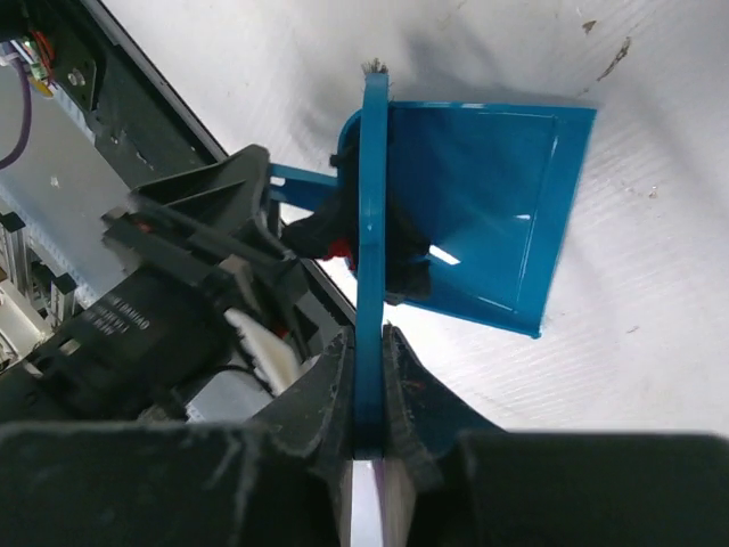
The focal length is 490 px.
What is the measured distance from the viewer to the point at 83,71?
1.334 feet

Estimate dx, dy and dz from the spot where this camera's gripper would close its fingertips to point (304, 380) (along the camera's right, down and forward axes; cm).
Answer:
(-1.2, 0.4, -5.1)

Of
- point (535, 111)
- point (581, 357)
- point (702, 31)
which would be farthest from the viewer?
point (581, 357)

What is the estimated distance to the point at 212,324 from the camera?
0.20 metres

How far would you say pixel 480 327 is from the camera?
30.1 centimetres

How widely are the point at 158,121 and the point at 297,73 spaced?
0.17 meters

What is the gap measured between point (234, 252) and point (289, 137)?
0.14 metres

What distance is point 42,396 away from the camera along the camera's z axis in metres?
0.17

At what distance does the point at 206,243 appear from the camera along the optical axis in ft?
0.67

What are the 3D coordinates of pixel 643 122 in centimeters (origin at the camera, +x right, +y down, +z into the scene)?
(10.9, -5.9, 19.0)

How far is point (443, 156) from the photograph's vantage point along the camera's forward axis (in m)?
0.24

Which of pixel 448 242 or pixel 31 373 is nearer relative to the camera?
pixel 31 373

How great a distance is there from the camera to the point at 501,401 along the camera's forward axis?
1.074 ft

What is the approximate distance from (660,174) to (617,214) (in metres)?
0.03

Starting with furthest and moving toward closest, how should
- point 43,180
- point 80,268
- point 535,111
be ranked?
point 80,268, point 43,180, point 535,111

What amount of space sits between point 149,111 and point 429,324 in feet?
0.91

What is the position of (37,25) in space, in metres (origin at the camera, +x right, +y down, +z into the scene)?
(-0.274, -0.207, 0.412)

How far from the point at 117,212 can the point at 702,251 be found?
25.4cm

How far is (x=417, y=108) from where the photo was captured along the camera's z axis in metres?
0.24

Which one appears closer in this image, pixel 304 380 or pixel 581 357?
pixel 304 380

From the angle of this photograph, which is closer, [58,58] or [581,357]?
[581,357]

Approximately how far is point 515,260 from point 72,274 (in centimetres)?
72.4

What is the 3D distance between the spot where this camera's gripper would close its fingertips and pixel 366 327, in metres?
0.03

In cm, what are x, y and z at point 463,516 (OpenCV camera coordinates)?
(0.6, 1.5, 3.1)

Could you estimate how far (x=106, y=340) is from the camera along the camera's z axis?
0.604 feet

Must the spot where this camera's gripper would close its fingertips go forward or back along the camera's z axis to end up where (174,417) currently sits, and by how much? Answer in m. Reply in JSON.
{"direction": "forward", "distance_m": 0.046}

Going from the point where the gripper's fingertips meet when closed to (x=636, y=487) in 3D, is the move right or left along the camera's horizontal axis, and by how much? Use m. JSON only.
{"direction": "right", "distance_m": 0.017}
